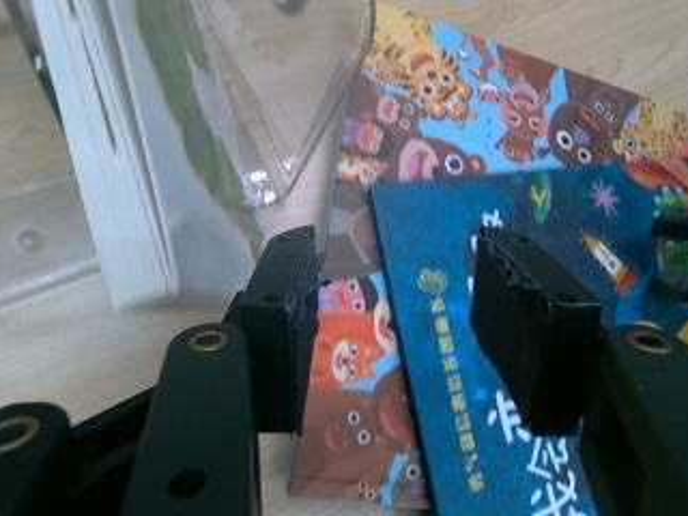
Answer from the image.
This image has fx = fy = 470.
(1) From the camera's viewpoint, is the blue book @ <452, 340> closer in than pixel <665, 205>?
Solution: yes
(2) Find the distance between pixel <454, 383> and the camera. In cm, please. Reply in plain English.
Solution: The distance between the lens and pixel <454, 383> is 22.4 cm.
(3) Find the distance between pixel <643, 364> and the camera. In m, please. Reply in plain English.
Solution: In this image, the depth of pixel <643, 364> is roughly 0.065 m.
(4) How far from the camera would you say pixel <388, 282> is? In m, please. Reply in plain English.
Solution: The range from the camera to pixel <388, 282> is 0.228 m.
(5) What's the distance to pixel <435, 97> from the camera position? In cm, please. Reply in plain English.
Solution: The camera is separated from pixel <435, 97> by 26.6 cm.
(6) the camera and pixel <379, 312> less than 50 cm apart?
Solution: yes
